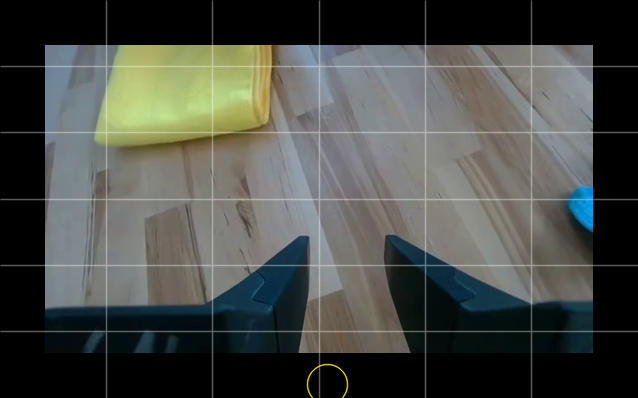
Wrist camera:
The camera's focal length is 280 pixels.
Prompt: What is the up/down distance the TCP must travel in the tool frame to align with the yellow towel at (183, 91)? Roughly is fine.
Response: 2 inches up

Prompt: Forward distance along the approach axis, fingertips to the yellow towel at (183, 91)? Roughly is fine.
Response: 6 inches

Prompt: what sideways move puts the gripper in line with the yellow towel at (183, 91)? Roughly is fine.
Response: 5 inches to the left

